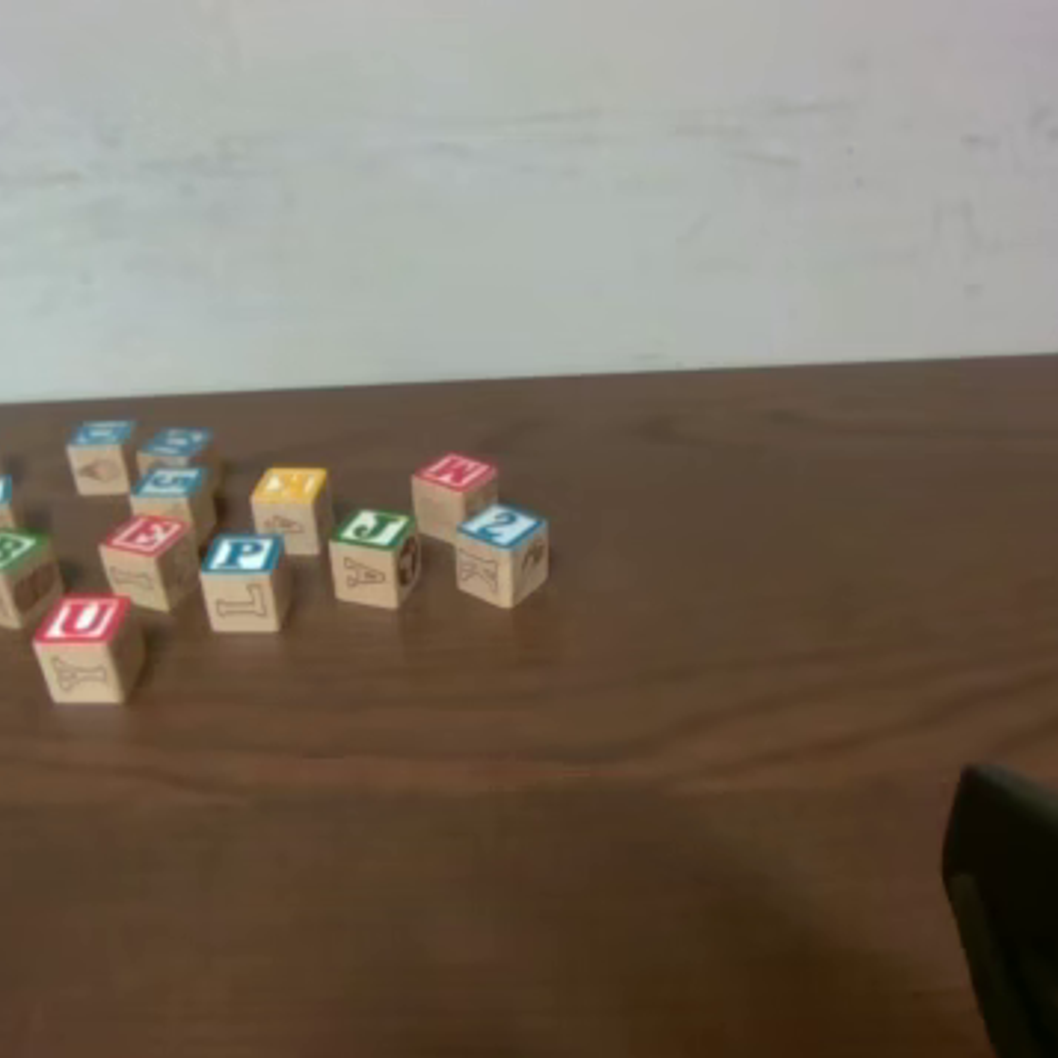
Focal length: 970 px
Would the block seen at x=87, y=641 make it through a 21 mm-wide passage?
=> no
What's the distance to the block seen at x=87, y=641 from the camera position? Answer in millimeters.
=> about 359 mm
